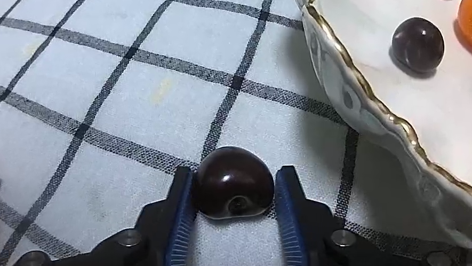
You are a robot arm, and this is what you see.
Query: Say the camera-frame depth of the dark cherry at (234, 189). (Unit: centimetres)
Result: Somewhere near 10.8 centimetres.
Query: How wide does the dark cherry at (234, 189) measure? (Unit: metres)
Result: Maybe 0.029 metres.
